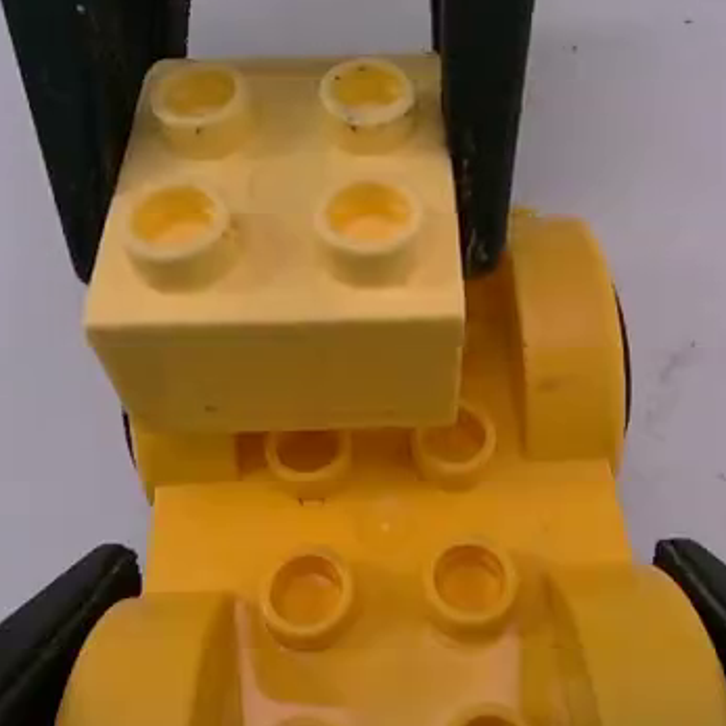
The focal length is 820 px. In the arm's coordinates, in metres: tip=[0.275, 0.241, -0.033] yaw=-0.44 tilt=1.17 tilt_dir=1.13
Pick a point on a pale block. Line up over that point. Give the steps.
Pale block: pixel (277, 268)
Where the gripper would land: (406, 590)
Error right in the picture ≈ -0.012 m
Error up in the picture ≈ 0.013 m
Picture right, in the arm's axes = (cos(yaw), sin(yaw)) = (cos(-0.44), sin(-0.44)) = (0.905, -0.426)
Picture up, in the arm's axes = (-sin(yaw), cos(yaw)) = (0.426, 0.905)
Move = error right × picture right + error up × picture up = -0.012 × (0.905, -0.426) + 0.013 × (0.426, 0.905) = (-0.005, 0.017) m
Target = tip + move = (0.275, 0.241) + (-0.005, 0.017) = (0.270, 0.258) m
Length of the move = √((-0.005)² + 0.017²) = 0.018 m
Lined up to begin with (within 0.02 m)? 0.018 < 0.02, so yes
